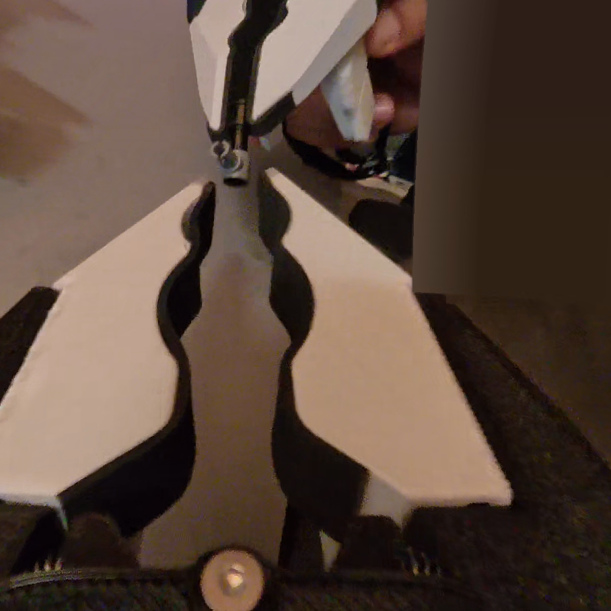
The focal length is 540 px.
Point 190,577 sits 6 centimeters from the camera.
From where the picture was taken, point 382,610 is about 6 centimeters away.
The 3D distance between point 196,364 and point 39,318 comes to 12 centimeters.
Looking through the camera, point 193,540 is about 17 centimeters away.
